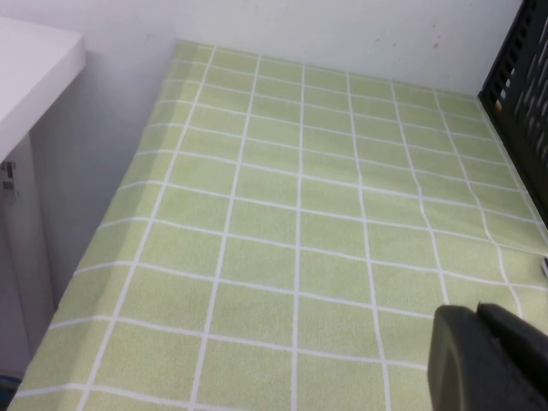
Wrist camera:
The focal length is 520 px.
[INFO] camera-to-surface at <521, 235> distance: 38.8 centimeters
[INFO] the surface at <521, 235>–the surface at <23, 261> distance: 56.1 centimeters
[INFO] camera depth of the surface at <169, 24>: 52.9 centimeters
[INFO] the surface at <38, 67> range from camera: 46.4 centimeters
